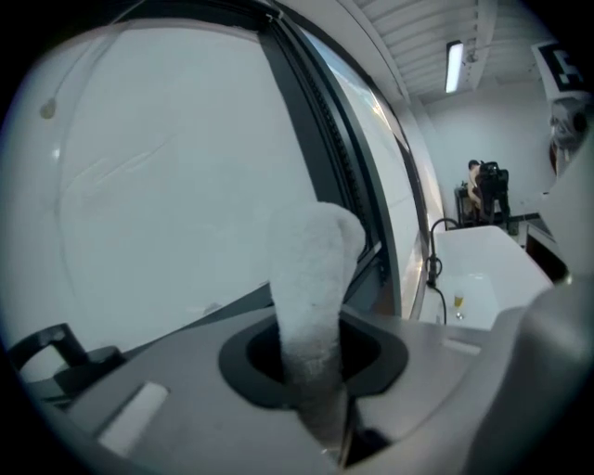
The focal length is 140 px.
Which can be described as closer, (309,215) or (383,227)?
(309,215)

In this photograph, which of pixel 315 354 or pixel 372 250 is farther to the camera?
pixel 372 250

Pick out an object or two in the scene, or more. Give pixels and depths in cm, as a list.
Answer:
- cloth (313, 279): 7.7 cm

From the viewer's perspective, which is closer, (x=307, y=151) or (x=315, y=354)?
(x=315, y=354)

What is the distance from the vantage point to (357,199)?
7.92 inches

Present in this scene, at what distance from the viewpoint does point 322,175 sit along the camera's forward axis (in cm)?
21.4

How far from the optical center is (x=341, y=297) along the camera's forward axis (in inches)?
3.12

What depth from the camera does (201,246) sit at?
4.87 inches

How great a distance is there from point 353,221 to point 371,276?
16.3 centimetres

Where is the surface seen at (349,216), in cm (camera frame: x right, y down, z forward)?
(3.6, -1.4, 9.7)

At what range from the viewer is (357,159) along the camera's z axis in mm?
202

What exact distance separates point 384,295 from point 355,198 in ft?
0.66

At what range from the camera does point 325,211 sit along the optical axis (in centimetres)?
8.8

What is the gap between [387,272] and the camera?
23.2 cm

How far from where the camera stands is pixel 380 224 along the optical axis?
0.21 m

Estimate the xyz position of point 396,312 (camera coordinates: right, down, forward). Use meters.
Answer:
(0.206, 0.163, 0.242)

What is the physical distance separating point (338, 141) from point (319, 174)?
62 millimetres

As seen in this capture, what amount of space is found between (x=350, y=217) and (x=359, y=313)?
65 millimetres
